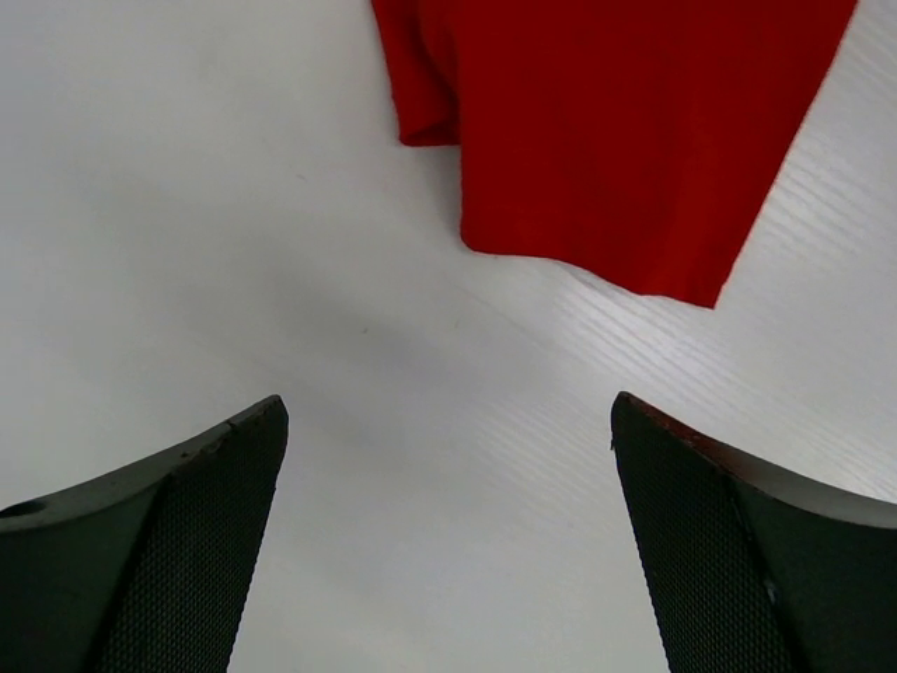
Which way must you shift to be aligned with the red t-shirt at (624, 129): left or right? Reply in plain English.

I'm going with right.

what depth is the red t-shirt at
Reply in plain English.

That's 215 millimeters.

